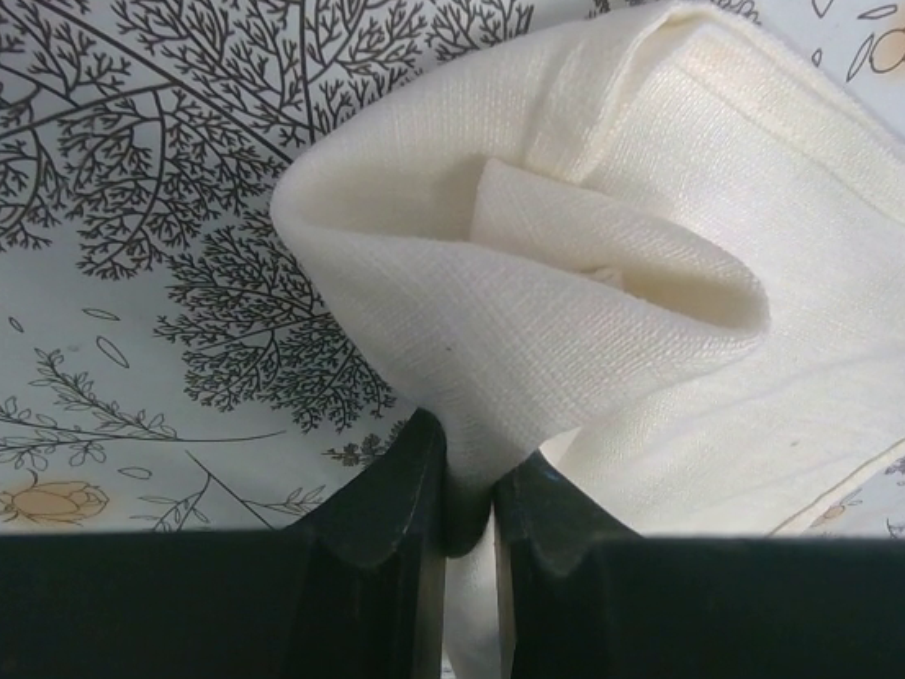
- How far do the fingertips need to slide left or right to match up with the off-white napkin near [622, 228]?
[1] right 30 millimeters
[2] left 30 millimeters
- 1
